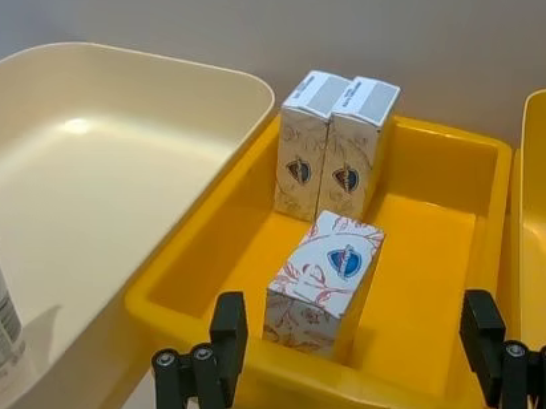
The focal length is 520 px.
(1) Work out how far the spot at pixel (250, 367) is from the camera's viewpoint. (Unit: m) Tell me briefly.
Solution: It's roughly 0.240 m from the lens.
(2) What's the distance between the lone carton seen at (324, 284) and the spot at pixel (160, 89) (m)? Tell me briefly.
Solution: Straight line: 0.318 m.
